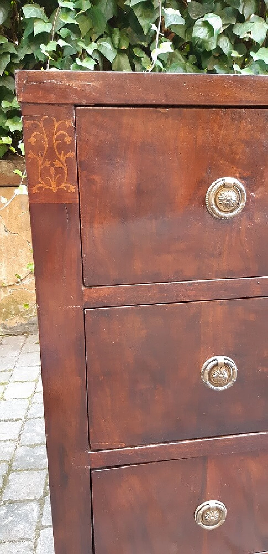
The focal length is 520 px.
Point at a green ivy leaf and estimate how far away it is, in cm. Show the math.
Pixel: (203, 36)
Opposite edges: (199, 19), (207, 51)
Size in the image = √((207 - 199)² + (51 - 19)²) = 33 px
Physical size ≈ 6.2 cm
Depth = focal length × physical size / size in the image = 520 × 6.2 / 33 = 97.7 cm
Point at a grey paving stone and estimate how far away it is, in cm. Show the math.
Pixel: (30, 457)
Opposite edges: (13, 461), (46, 455)
Size in the image = √((46 - 13)² + (461 - 455)²) = 34 px
Physical size ≈ 7.8 cm
Depth = focal length × physical size / size in the image = 520 × 7.8 / 34 = 119.3 cm
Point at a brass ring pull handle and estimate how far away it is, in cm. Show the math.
Pixel: (225, 198)
Opposite edges: (213, 215), (239, 180)
Size in the image = √((239 - 213)² + (215 - 180)²) = 44 px
Physical size ≈ 5.9 cm
Depth = focal length × physical size / size in the image = 520 × 5.9 / 44 = 69.7 cm
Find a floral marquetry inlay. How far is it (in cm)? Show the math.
Pixel: (51, 153)
Opposite edges: (47, 115), (54, 191)
Size in the image = √((54 - 47)² + (191 - 115)²) = 76 px
Physical size ≈ 9.8 cm
Depth = focal length × physical size / size in the image = 520 × 9.8 / 76 = 67.1 cm
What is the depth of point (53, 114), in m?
0.659
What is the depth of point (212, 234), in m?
0.717
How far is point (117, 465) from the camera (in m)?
0.770
